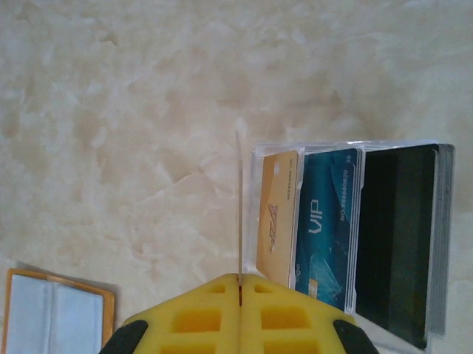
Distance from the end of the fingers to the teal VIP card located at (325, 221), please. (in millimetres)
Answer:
~91 mm
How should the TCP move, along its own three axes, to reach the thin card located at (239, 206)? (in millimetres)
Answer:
right by 3 mm; down by 48 mm; forward by 131 mm
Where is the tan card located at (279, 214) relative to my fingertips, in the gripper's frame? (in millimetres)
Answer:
right by 27 mm; down by 29 mm; forward by 90 mm
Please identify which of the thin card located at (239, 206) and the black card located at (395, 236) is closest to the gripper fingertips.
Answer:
the black card
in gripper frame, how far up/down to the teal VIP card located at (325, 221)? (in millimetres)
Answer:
down by 22 mm
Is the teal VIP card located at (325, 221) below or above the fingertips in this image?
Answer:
above
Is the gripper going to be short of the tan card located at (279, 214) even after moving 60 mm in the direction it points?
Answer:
yes
